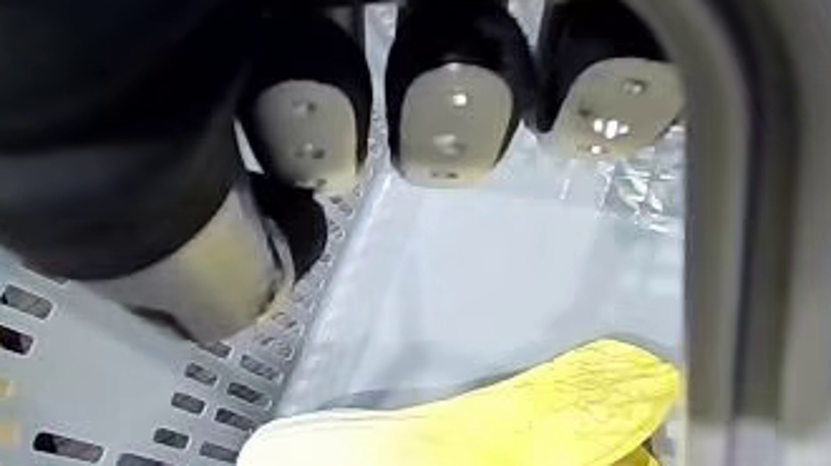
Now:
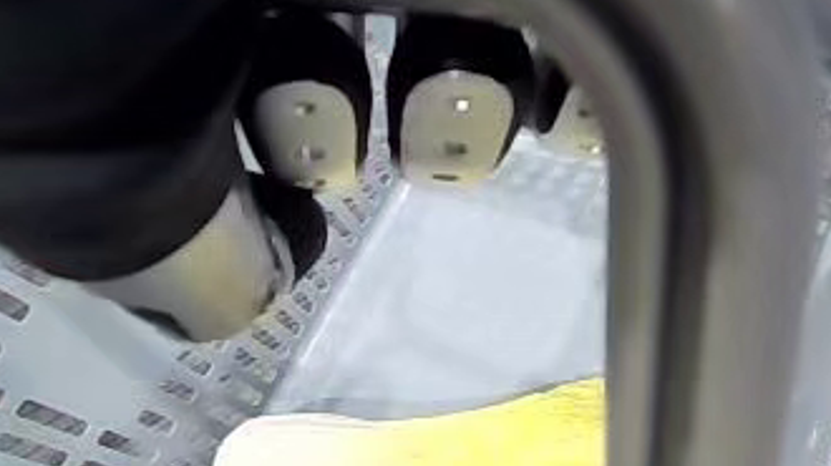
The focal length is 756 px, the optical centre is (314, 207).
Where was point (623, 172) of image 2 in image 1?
on the gripper
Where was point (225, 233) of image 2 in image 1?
on the gripper
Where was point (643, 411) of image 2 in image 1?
on the gripper
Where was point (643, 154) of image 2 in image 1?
on the gripper
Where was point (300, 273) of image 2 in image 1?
on the gripper
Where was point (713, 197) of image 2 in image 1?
on the gripper
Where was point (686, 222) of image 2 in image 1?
on the gripper
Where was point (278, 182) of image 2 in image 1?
on the gripper
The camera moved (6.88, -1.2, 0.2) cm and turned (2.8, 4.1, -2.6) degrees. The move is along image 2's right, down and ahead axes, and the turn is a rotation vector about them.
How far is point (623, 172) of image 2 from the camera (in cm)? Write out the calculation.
Match in image 1: it moves with the camera, so can't triangulate
Estimated depth ~ 6.0 cm
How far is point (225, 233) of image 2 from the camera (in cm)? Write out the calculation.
Match in image 1: it moves with the camera, so can't triangulate
Estimated depth ~ 8.9 cm
